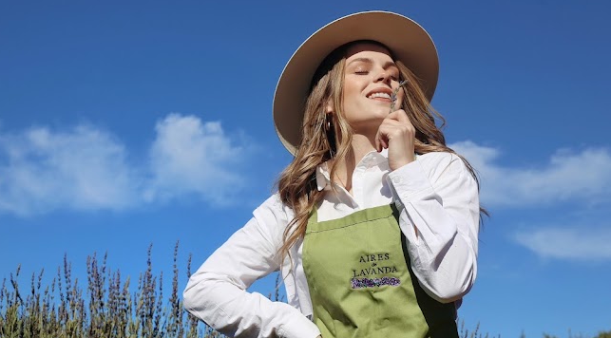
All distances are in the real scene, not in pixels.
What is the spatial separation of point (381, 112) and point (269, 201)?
56 cm

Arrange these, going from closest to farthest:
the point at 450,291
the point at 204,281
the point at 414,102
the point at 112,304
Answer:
the point at 450,291
the point at 204,281
the point at 414,102
the point at 112,304

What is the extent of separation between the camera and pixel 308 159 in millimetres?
2889

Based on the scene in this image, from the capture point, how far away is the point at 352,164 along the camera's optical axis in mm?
2814

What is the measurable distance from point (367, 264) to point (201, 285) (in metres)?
0.63

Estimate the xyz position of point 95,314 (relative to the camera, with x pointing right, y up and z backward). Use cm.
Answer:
(-126, -88, -431)

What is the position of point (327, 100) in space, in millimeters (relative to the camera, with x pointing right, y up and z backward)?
(89, 283, -3032)

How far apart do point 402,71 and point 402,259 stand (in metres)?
1.10

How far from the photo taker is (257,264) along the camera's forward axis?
9.05 feet

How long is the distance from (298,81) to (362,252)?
1.15 meters

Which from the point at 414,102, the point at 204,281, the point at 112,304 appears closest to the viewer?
the point at 204,281

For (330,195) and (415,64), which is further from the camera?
(415,64)

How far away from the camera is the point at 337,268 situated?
2.41m

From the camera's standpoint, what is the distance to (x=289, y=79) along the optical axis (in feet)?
10.7

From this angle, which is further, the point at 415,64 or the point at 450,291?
the point at 415,64

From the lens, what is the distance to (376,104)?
9.13 feet

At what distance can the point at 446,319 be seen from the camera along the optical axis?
2.34 metres

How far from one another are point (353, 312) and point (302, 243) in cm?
41

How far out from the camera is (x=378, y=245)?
2.37 m

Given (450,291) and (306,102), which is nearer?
(450,291)

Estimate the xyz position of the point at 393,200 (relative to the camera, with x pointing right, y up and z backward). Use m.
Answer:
(0.29, -0.11, -2.45)

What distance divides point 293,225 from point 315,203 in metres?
0.12

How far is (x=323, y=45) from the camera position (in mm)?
3126
